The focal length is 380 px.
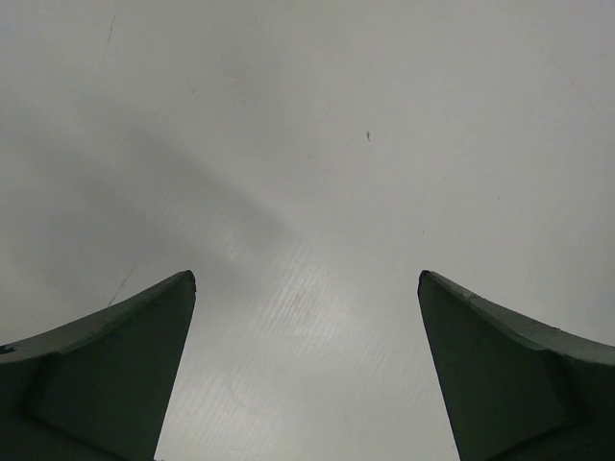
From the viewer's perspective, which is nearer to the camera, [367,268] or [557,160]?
[367,268]

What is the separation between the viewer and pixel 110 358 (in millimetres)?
87

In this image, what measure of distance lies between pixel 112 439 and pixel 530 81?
39.0 centimetres

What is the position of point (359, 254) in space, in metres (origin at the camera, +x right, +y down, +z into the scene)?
(0.040, 0.013, 0.285)

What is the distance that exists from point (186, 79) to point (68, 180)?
0.314ft

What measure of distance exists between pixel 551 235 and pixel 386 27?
237 millimetres

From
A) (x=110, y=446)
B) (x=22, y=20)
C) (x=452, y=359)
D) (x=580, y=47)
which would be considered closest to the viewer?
(x=110, y=446)

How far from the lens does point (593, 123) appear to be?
0.351m

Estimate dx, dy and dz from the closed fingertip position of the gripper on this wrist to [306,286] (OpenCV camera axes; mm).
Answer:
(1, 18, 124)

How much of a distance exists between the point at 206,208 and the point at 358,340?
0.490 ft

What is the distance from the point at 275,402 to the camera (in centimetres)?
27.0

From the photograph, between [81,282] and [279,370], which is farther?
[279,370]

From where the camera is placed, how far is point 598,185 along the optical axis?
35.9cm

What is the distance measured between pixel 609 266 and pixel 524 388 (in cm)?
38.6

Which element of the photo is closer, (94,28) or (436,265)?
(94,28)

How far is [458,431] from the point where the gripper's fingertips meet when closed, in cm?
7.3

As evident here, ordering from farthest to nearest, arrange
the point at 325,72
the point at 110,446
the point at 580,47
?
the point at 580,47, the point at 325,72, the point at 110,446

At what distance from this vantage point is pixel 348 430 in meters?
0.287

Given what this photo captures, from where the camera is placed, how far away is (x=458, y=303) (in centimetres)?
10.9

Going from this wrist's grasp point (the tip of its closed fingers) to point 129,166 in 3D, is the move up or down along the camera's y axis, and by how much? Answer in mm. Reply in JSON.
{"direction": "up", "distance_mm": 61}

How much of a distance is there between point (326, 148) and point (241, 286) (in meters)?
0.116

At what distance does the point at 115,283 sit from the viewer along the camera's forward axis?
0.234 m

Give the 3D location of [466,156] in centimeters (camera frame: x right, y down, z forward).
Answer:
(13.3, -6.8, 31.3)

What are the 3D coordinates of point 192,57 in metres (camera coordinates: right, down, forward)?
(-0.074, -0.117, 0.242)

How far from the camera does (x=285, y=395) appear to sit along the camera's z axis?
272mm

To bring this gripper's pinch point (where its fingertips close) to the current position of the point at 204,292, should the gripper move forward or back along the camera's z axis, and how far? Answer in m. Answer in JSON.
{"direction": "forward", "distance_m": 0.102}

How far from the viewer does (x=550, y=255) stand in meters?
0.344
